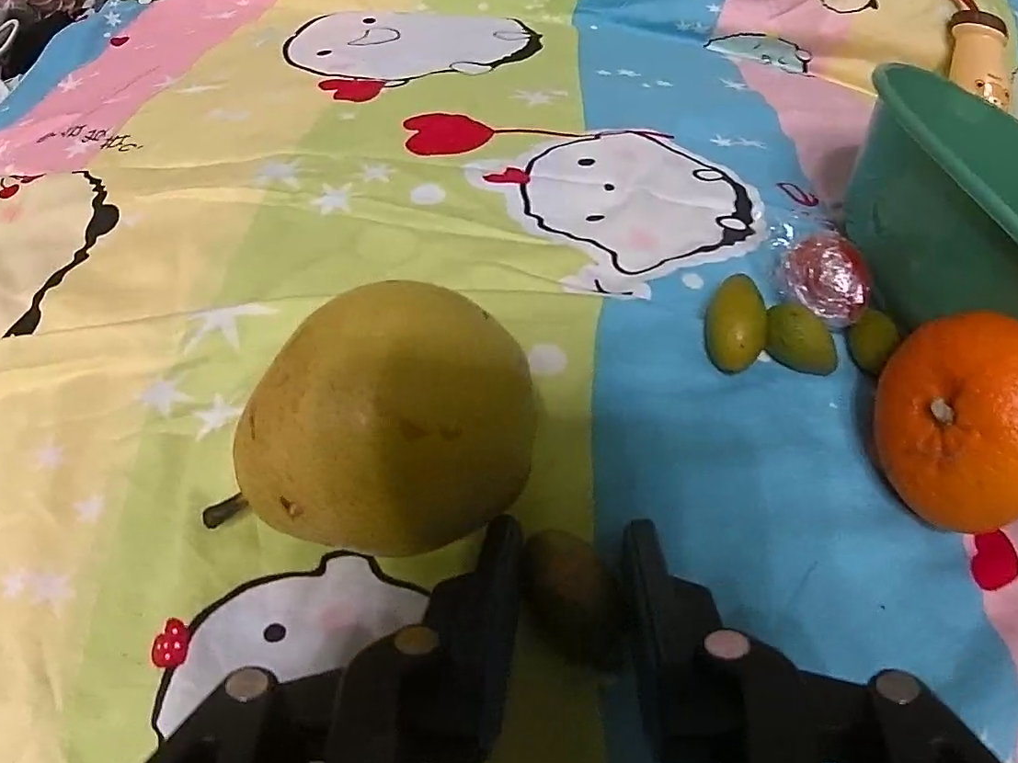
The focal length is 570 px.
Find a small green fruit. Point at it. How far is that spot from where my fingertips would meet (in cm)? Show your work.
Where the fingertips would meet: at (578, 541), depth ~ 13.1 cm
Small green fruit: at (799, 338), depth ~ 16.9 cm
Forward = object depth - fingertip depth = 16.9 - 13.1 = 3.8 cm
Right of the fingertips ~ 7.0 cm
Down from the fingertips ~ -5.2 cm
Distance = sqrt(forward**2 + right**2 + down**2) = sqrt(3.8**2 + 7.0**2 + (-5.2)**2) = 9.5 cm
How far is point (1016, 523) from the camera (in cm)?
15.0
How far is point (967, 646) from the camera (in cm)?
11.9
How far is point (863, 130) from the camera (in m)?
0.323
